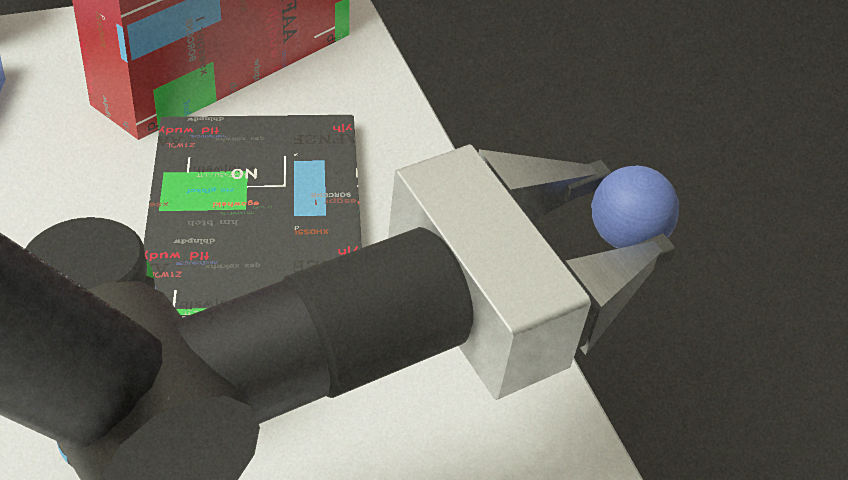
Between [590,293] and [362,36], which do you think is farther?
[362,36]

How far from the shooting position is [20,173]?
2.753ft

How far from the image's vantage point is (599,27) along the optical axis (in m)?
2.642

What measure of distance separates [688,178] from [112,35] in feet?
5.230

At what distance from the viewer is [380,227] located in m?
0.812

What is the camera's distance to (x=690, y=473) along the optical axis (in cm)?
174.9

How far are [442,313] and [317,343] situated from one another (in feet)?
0.177

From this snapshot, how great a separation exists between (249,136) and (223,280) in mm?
146

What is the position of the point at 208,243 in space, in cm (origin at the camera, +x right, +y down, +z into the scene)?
(-13.5, 0.2, 77.2)

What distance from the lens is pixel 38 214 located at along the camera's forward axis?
80.8cm

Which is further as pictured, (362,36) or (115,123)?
(362,36)

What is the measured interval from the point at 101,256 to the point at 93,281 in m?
0.017

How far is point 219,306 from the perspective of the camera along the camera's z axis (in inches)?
19.18

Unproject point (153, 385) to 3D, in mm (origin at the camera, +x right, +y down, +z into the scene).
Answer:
(-97, 52, 442)

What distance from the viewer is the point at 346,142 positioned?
85.7cm

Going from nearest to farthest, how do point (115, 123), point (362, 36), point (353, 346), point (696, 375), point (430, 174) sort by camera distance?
point (353, 346), point (430, 174), point (115, 123), point (362, 36), point (696, 375)

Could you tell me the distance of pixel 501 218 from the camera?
52.1 centimetres
